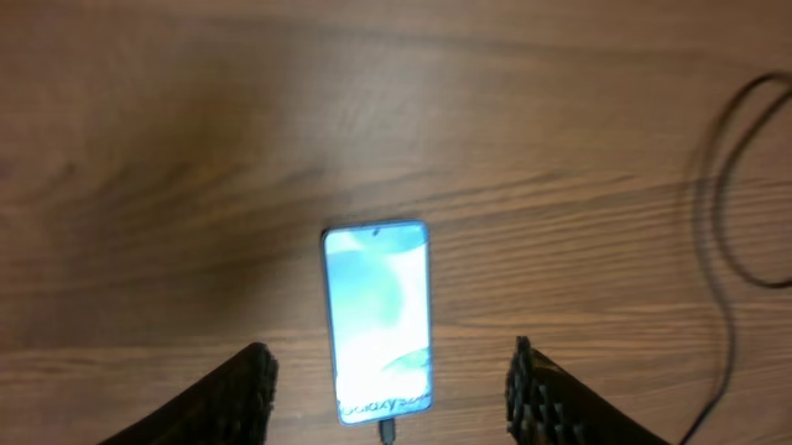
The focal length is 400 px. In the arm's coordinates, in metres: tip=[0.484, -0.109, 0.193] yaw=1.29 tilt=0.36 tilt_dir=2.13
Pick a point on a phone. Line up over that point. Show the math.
Phone: pixel (375, 252)
Spot straight below the gripper: (327, 220)
Offset right in the picture: about 0.032 m
Offset up in the picture: about -0.023 m
Picture right, in the arm's axes = (cos(yaw), sin(yaw)) = (cos(1.29), sin(1.29)) = (0.277, 0.961)
Picture up, in the arm's axes = (-sin(yaw), cos(yaw)) = (-0.961, 0.277)
Move = offset right * picture right + offset up * picture up = 0.032 * (0.277, 0.961) + (-0.023) * (-0.961, 0.277) = (0.031, 0.024) m
New position = tip + move = (0.484, -0.109) + (0.031, 0.024) = (0.515, -0.085) m
Distance to move = sqrt(0.031^2 + 0.024^2) = 0.039 m
Lined up to begin with (within 0.02 m)? 0.039 >= 0.02, so no
